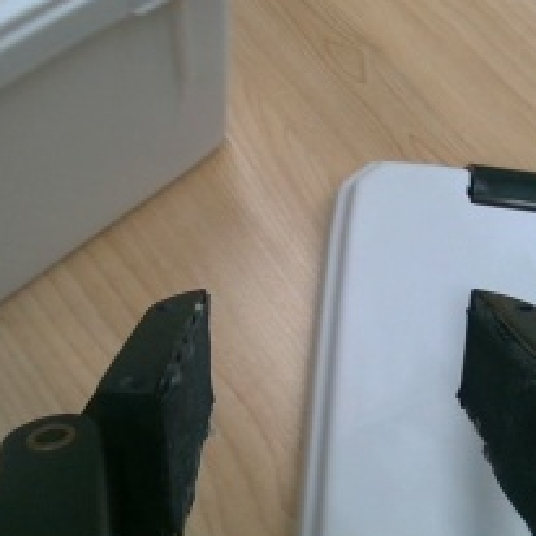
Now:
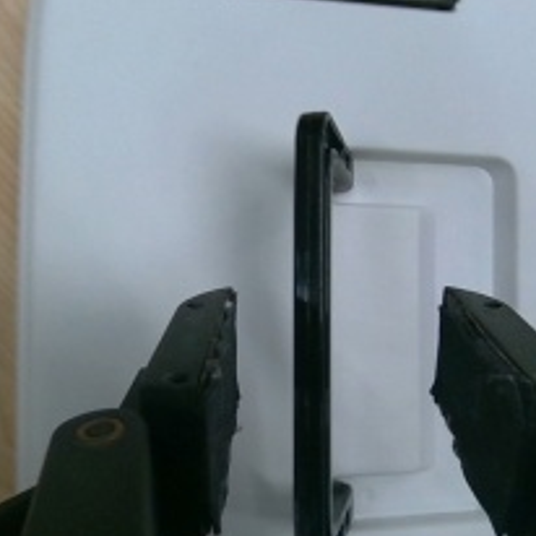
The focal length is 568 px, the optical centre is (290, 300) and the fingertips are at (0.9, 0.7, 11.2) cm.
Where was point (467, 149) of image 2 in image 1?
out of view
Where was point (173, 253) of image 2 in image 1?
[432, 374]
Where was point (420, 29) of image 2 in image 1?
out of view
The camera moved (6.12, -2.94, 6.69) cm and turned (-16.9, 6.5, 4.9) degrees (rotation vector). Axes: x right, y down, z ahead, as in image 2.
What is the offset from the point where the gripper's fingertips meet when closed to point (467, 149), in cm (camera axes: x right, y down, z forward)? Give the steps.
Match in image 1: out of view, so can't triangulate
Depth by eye: about 17.2 cm
Right of the camera = (x - centre x) * depth / focal length = (467 - 290) * 17.2 / 568 = 5.4 cm
Down from the camera = (y - centre y) * depth / focal length = (149 - 300) * 17.2 / 568 = -4.6 cm
Offset = (right, down, depth) - fingertips = (5.4, -4.6, 17.2) - (0.9, 0.7, 11.2) = (4.5, -5.3, 6.0) cm
Is that point where the fingertips would close? no
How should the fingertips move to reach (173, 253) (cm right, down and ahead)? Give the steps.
Match in image 1: (432, 374)
Lens distortion: small
Corrected for the turn = (432, 374) rotated by (16.9, -6.5, -4.9) degrees = (364, 196)
Disparity in x = 364 - 173 = 191 px
Pixels from centre = 364 - 290 = 74 px
Depth = (focal length * move right - pixels from centre * move ahead) / disparity = (568 * 6.12 - 74 * 6.69) / 191 = (3476.16 - 495.06) / 191 = 2981.1 / 191 = 15.6 cm
Right of the camera = (x - centre x) * depth / focal length = (173 - 290) * 15.6 / 568 = -3.2 cm
Down from the camera = (y - centre y) * depth / focal length = (253 - 300) * 15.6 / 568 = -1.3 cm
Offset = (right, down, depth) - fingertips = (-3.2, -1.3, 15.6) - (0.9, 0.7, 11.2) = (-4.1, -2.0, 4.4) cm
Is that point where the fingertips would close? no
